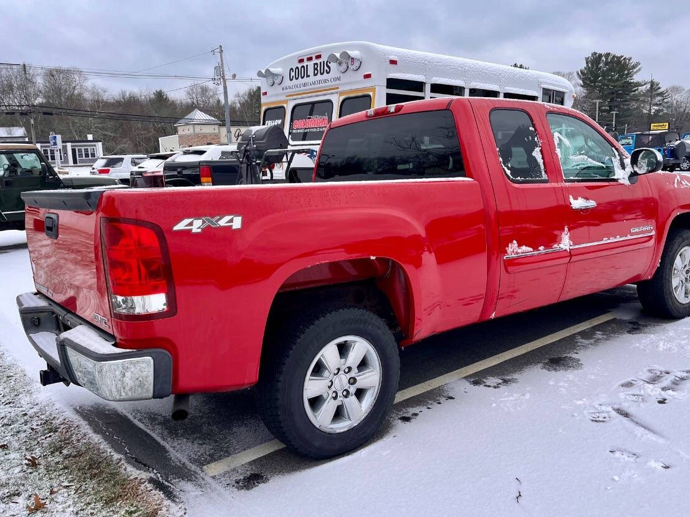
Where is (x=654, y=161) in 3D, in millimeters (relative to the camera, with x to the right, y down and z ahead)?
(2387, -752, 4286)

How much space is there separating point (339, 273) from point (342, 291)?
19cm

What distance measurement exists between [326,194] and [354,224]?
0.21m

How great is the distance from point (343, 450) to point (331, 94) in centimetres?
704

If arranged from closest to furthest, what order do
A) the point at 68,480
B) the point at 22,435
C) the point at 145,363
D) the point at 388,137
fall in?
the point at 145,363 → the point at 68,480 → the point at 22,435 → the point at 388,137

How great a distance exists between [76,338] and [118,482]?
29.1 inches

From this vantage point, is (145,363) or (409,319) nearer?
(145,363)

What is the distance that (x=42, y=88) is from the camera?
2574 inches

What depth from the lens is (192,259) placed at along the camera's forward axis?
232 cm

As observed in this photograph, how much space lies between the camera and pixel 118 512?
8.03 ft

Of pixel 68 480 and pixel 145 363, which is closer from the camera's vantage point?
pixel 145 363

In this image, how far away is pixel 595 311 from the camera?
539 cm

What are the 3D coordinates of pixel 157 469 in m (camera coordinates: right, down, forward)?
(-0.94, 1.06, 2.81)

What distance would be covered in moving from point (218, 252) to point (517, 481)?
1.73 metres

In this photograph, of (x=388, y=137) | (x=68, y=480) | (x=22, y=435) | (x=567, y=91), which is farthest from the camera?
(x=567, y=91)

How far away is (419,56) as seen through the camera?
8.66 m

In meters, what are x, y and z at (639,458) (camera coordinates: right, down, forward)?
(1.45, 0.98, 2.76)

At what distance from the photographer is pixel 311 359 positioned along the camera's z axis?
8.86 ft

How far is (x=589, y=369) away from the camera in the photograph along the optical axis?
3912 mm

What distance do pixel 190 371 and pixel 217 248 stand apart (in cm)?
56

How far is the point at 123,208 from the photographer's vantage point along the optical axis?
2.22m

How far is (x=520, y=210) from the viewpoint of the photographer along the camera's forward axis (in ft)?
11.6

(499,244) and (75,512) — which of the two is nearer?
(75,512)
